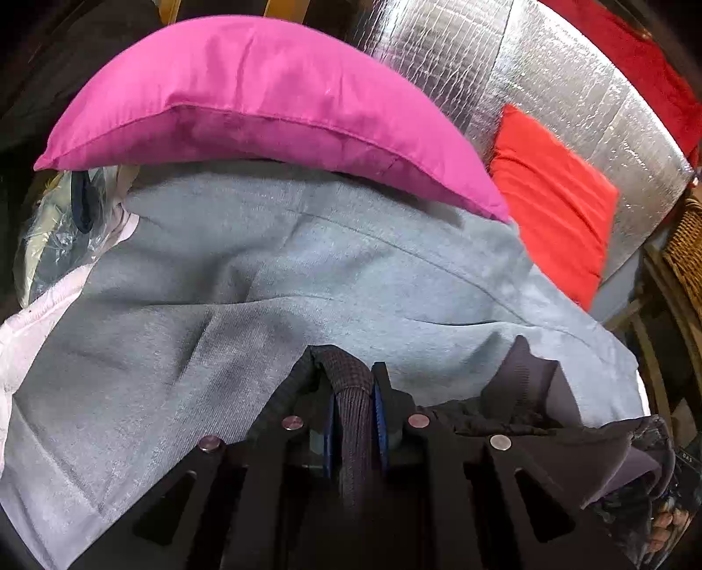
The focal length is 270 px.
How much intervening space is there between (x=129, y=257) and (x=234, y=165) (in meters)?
0.150

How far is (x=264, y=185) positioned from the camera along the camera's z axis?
222 mm

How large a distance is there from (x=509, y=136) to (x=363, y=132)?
508 mm

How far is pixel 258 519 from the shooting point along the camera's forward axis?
42 millimetres

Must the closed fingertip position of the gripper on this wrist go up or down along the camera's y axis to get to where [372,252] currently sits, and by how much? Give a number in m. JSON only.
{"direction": "up", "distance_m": 0.080}

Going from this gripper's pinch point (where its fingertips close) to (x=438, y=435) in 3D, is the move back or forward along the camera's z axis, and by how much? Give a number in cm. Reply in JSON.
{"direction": "back", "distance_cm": 6.0}

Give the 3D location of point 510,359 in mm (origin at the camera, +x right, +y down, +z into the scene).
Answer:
(151, 55, 217)

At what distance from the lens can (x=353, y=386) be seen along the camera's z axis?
10.5 cm

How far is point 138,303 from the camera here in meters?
0.188

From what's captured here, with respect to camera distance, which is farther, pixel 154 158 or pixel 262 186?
pixel 262 186

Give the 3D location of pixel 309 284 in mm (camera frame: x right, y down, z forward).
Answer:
(-38, -15, 243)

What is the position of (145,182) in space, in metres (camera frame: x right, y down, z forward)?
(-0.217, -0.126, 0.201)

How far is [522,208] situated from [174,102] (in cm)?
56.0

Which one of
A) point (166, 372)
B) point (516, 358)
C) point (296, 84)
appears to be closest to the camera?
point (296, 84)

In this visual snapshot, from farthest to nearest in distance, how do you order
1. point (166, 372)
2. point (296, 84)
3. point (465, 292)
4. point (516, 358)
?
point (465, 292) > point (516, 358) > point (166, 372) > point (296, 84)

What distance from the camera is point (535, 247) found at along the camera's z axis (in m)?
0.428

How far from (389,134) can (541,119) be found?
59.0cm

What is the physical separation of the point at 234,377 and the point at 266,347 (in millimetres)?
35

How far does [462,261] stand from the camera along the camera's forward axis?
26.7 cm

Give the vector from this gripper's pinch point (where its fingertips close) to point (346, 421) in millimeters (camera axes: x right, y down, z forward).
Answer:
(-1, 11, -35)

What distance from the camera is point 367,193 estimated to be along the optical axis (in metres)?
0.242

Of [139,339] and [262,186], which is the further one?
[262,186]

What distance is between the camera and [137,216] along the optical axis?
0.225 meters

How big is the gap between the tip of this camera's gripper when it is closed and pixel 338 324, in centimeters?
10.0

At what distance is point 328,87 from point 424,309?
213mm

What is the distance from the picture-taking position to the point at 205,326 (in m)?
0.192
